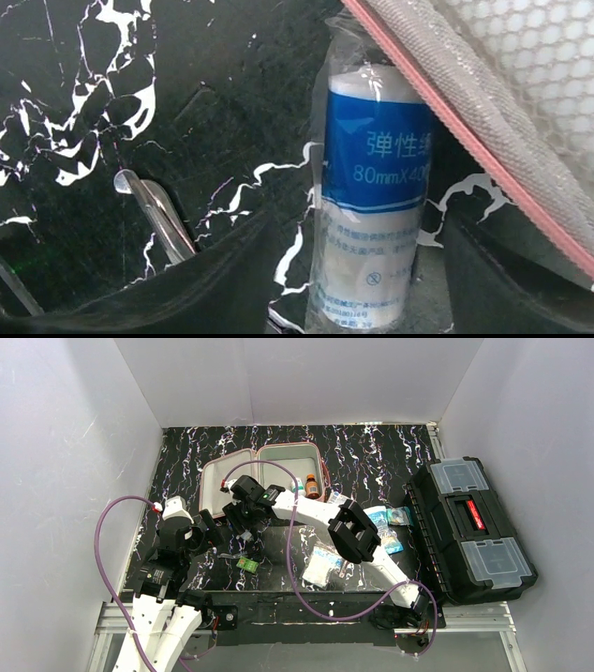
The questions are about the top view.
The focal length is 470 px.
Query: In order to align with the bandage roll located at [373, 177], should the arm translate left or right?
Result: right
